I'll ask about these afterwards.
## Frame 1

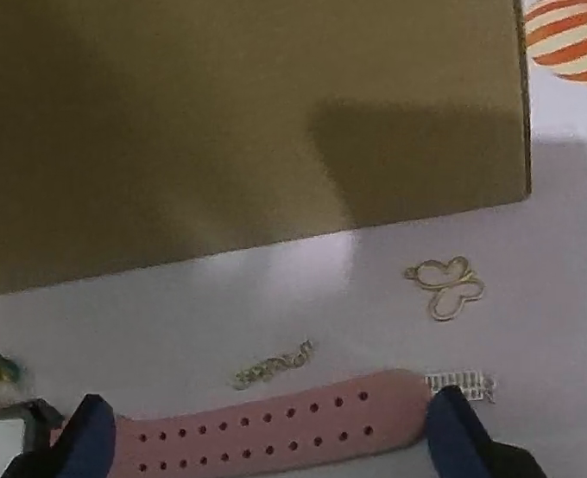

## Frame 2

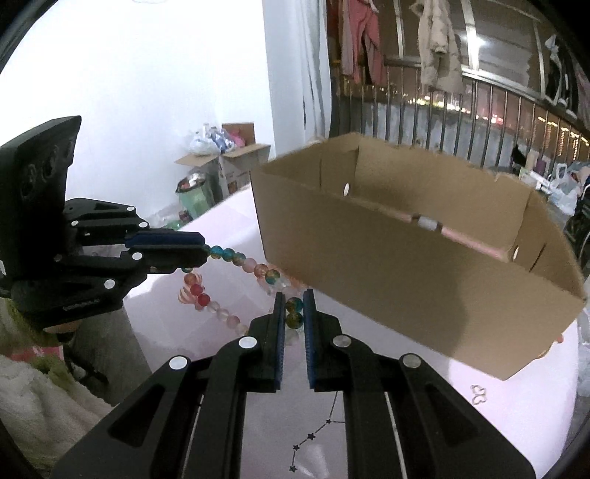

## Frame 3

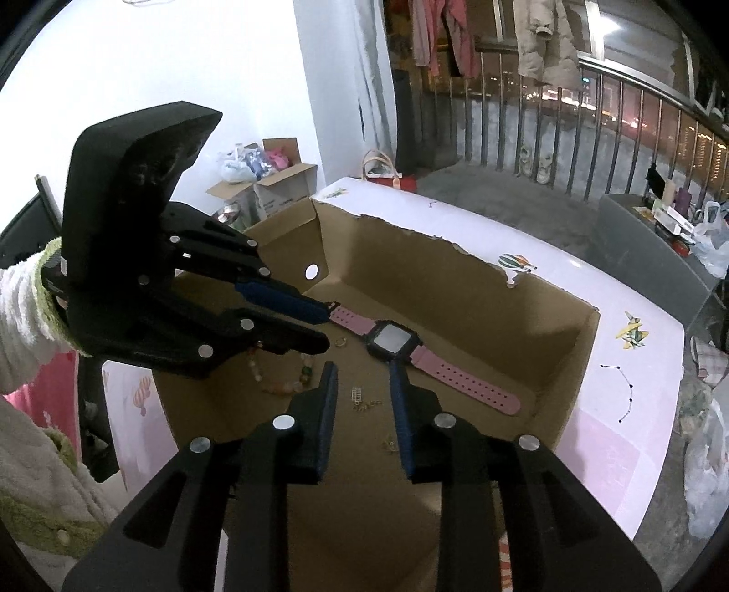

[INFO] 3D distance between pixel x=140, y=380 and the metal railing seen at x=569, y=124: 233 centimetres.
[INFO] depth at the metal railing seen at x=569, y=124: 119 centimetres.
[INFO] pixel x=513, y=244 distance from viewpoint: 37 centimetres.
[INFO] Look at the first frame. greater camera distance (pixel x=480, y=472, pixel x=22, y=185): Pixel x=22, y=185.
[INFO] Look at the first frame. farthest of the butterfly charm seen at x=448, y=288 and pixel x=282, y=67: The butterfly charm seen at x=448, y=288.
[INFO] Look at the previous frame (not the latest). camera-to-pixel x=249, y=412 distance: 13 centimetres.
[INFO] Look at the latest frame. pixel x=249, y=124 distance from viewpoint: 129 centimetres.
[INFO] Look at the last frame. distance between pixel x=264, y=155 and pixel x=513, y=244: 126 centimetres.
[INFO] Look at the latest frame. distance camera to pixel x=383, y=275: 29 centimetres.
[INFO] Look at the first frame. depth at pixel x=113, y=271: 19 centimetres.
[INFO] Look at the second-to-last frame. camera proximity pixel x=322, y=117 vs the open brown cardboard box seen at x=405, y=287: The open brown cardboard box seen at x=405, y=287.
